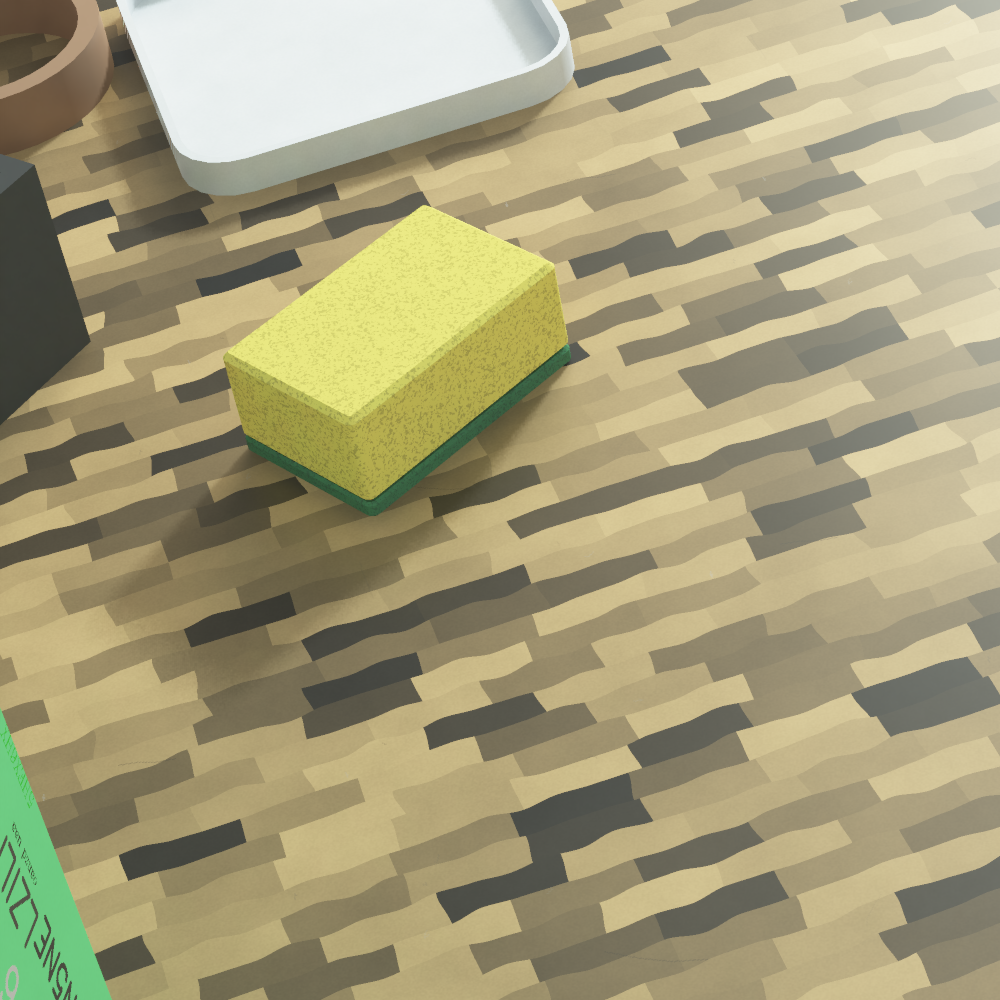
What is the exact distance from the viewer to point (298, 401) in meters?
0.951

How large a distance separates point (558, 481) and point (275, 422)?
0.091 m

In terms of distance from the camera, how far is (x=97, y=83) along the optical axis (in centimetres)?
116.0

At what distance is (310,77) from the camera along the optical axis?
45.18 inches

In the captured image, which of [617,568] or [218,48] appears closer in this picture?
[617,568]

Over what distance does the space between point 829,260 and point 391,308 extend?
0.153 m

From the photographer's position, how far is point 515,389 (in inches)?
38.97

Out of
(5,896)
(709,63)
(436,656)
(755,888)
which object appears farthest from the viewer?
(709,63)

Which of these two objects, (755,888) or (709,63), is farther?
(709,63)

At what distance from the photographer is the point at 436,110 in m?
1.105

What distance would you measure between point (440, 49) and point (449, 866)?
15.78 inches

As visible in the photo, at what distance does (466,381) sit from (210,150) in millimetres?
202

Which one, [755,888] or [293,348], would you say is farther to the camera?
[293,348]

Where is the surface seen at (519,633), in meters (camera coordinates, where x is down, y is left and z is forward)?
(0.040, -0.006, 0.914)

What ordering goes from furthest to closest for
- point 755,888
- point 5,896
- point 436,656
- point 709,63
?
point 709,63 → point 436,656 → point 755,888 → point 5,896

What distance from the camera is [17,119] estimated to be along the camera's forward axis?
113.9 centimetres

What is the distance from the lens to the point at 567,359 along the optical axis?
3.289ft

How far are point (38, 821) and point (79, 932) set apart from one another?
39mm

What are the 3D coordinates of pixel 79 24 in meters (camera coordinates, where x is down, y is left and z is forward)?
(-0.179, 0.159, 1.161)

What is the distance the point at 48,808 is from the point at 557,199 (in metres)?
0.305

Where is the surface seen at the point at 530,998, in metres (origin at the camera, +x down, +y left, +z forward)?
(0.131, -0.008, 0.812)

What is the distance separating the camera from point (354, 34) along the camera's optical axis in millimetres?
1165

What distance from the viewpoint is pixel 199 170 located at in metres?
1.101
